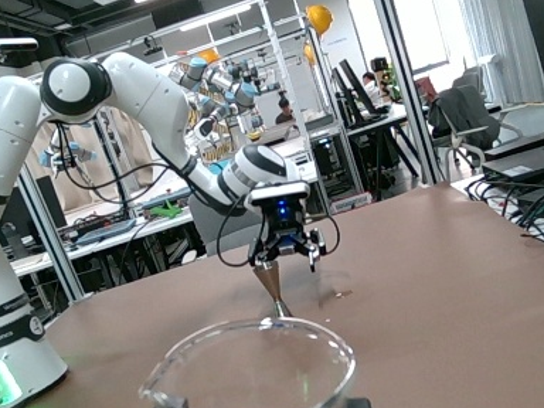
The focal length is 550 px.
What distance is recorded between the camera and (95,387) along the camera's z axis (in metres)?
0.992

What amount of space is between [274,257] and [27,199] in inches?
39.81

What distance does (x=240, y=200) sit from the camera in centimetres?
105.8

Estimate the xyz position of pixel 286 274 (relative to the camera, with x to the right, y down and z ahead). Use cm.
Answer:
(3.6, 16.3, 127.0)

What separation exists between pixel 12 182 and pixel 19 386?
0.372 meters

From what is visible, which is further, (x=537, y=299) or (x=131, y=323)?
(x=131, y=323)

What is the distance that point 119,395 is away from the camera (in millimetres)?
921

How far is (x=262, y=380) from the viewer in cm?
16.9

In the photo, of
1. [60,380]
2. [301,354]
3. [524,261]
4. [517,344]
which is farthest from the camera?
[60,380]

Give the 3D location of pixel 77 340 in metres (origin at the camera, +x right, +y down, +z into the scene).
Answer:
(-0.463, 0.326, 1.318)

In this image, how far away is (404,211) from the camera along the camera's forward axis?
1.437m

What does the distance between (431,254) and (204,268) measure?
735mm

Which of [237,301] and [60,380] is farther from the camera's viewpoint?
[237,301]

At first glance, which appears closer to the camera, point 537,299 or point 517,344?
point 517,344

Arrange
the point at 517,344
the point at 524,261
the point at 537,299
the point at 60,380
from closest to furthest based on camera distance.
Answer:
the point at 517,344, the point at 537,299, the point at 524,261, the point at 60,380

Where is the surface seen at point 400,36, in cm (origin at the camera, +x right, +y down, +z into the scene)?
(36.1, -47.1, 153.7)

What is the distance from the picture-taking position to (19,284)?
106.3 centimetres

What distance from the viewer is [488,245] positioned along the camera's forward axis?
1.012 m

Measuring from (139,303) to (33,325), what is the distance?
1.331 feet

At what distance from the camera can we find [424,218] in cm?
131.8

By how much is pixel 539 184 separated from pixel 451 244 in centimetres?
28.9

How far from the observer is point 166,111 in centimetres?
98.2

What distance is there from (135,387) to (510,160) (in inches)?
42.78
